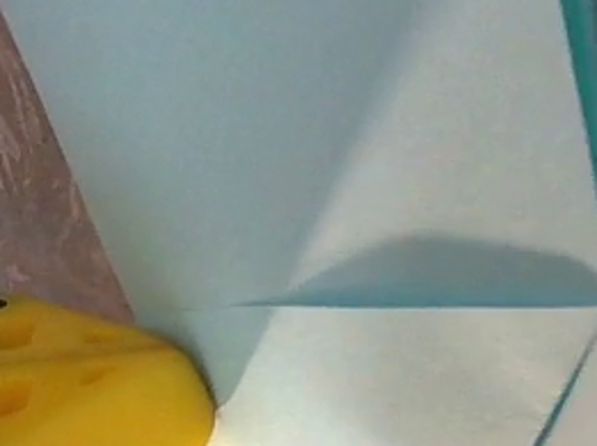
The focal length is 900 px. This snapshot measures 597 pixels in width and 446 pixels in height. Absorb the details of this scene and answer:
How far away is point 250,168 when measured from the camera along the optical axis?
4.41 inches

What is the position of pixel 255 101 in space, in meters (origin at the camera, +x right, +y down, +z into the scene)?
(-0.005, -0.014, 0.107)

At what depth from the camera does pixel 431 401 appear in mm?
101

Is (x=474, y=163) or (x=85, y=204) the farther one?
(x=85, y=204)

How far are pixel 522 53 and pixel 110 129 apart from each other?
0.074 meters

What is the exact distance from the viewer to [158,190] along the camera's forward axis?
5.12 inches

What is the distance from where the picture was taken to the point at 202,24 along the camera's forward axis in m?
0.109

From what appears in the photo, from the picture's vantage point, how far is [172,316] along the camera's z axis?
141mm

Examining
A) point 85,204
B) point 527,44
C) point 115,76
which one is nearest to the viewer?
point 527,44

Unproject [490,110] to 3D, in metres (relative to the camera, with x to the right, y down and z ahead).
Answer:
(0.018, -0.010, 0.081)

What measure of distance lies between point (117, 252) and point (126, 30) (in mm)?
40

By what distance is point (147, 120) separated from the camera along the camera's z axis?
0.412 ft

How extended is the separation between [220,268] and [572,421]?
56mm

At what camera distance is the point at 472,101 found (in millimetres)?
82

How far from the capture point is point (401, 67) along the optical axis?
0.288 feet

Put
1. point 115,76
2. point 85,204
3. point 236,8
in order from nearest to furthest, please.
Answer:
point 236,8, point 115,76, point 85,204

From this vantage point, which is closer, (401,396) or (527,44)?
(527,44)

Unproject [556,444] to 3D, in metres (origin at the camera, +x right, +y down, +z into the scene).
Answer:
(0.026, 0.022, 0.089)

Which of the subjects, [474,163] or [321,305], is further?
[321,305]

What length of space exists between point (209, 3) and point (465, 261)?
44 mm

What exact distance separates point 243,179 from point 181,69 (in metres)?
0.016

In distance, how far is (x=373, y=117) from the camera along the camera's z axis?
9.3cm

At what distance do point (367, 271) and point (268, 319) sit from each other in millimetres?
23
